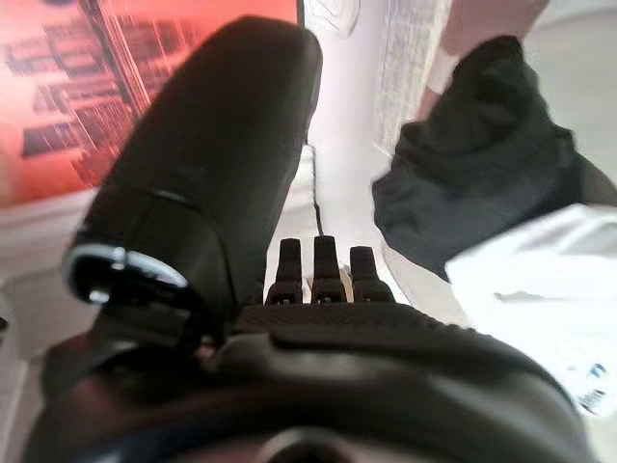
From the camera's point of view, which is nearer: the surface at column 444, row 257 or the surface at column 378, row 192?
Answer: The surface at column 444, row 257, I think.
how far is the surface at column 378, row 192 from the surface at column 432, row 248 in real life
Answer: They're about 0.110 m apart.
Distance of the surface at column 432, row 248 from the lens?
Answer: 0.383 m or so.
